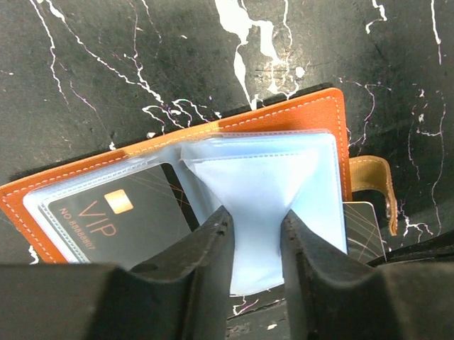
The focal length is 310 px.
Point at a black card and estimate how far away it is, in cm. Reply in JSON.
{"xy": [130, 216], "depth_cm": 14.4}
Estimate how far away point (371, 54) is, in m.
0.14
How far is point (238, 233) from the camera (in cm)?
13.4
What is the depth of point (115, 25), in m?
0.11
